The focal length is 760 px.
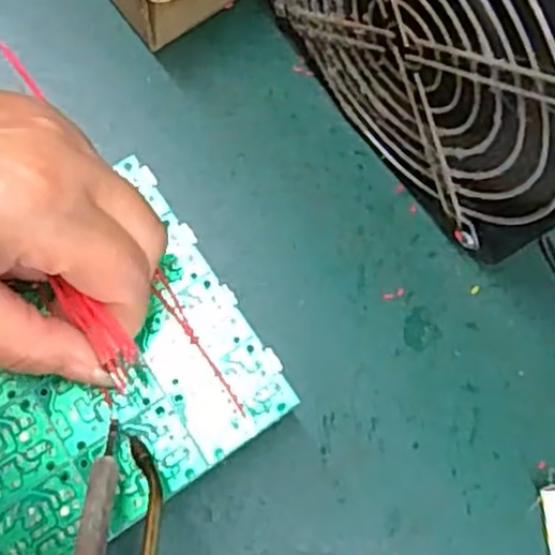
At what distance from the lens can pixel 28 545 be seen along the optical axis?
24.2cm

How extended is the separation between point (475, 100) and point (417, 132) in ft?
0.150

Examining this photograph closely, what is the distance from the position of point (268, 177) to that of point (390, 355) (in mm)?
85

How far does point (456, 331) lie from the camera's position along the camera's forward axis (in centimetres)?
31.2

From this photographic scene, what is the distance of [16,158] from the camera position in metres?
0.195

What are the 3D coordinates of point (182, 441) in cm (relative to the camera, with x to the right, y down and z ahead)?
(-3.1, 5.1, 25.2)

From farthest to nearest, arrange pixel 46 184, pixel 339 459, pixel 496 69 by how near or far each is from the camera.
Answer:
pixel 339 459 → pixel 496 69 → pixel 46 184

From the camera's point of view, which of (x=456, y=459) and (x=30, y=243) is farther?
(x=456, y=459)

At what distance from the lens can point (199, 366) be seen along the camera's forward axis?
258mm

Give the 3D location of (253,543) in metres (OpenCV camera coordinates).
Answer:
(-0.010, 0.092, 0.289)

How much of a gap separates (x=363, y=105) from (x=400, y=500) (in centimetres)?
14.8

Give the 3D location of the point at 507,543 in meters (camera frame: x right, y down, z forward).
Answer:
(0.080, 0.092, 0.298)

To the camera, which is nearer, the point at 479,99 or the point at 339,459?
the point at 479,99

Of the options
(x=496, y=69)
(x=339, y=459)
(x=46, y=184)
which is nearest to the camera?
(x=46, y=184)

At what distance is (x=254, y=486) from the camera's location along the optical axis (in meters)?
0.293

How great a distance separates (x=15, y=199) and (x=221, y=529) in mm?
152

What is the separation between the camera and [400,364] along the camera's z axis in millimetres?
307

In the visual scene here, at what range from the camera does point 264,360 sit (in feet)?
0.852

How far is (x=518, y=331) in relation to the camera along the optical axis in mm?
315

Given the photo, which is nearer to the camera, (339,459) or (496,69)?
(496,69)

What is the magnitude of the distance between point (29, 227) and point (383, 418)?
163 millimetres

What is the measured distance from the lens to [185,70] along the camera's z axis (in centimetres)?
32.5

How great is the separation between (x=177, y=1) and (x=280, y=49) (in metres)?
0.060
